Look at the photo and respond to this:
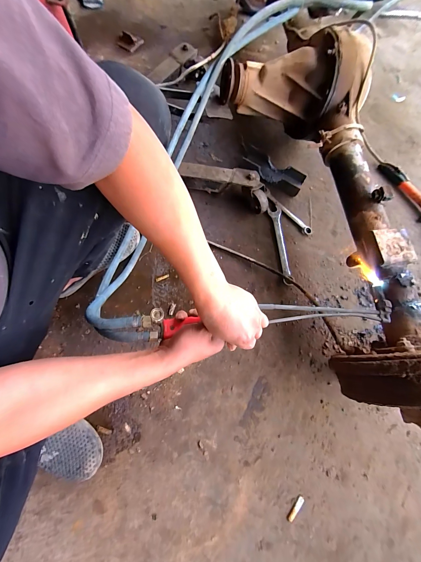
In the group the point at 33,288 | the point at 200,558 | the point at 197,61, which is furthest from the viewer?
the point at 197,61

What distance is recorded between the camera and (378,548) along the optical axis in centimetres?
51.4

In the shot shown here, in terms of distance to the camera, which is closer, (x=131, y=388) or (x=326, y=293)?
(x=131, y=388)

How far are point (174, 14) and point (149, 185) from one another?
46.73 inches

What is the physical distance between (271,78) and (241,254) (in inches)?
17.60

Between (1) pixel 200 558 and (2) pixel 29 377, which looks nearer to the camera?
(2) pixel 29 377

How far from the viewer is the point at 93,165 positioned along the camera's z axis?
226 millimetres

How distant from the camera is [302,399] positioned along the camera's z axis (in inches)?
23.38

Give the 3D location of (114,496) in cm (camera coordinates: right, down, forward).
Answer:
(-20.5, 45.5, 51.7)

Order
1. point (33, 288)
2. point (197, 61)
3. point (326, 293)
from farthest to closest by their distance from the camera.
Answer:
point (197, 61), point (326, 293), point (33, 288)

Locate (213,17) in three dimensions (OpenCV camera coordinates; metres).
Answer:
(0.013, -1.008, 0.935)

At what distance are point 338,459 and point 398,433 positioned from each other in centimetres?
16.0

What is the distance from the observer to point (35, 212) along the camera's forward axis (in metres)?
0.306

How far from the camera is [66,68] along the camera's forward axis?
18.1 cm

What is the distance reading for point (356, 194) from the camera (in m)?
0.553

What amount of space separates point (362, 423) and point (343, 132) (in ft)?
2.284

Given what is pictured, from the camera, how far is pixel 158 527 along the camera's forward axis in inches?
19.82

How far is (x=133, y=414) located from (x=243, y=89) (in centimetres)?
86.1

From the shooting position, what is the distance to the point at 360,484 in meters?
0.544

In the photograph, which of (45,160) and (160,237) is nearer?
(45,160)

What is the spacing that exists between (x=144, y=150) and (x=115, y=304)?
469 millimetres

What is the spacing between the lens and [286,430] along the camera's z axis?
573 millimetres

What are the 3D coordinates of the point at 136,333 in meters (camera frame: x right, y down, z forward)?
(-0.127, 0.090, 0.416)
